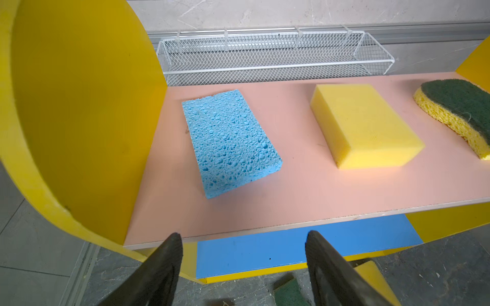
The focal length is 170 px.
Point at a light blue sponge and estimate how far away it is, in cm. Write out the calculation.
Position in the image: (228, 140)
Endpoints: (194, 150), (264, 132)
Size in pixels = sqrt((264 - 194)**2 + (150 - 132)**2) = 72 px
True size ~ 7.3 cm
Distance from the camera = focal length * true size / size in pixels = 170 * 7.3 / 72 = 17.2 cm
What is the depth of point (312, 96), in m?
0.24
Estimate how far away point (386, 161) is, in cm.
16.6
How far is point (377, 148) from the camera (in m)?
0.15
